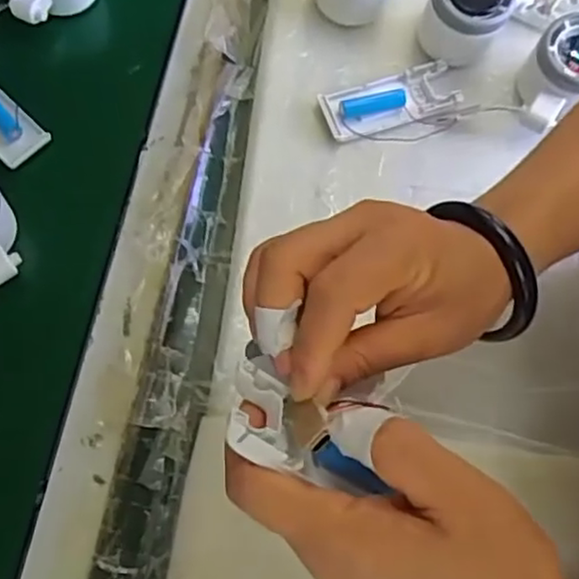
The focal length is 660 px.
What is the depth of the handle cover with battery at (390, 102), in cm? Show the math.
Edges: (330, 134), (461, 93)
Actual size: about 10.4 cm
Size in the image = sqrt((461 - 330)^2 + (134 - 93)^2) = 137 px
Distance = focal length * actual size / size in the image = 660 * 10.4 / 137 = 50.1 cm
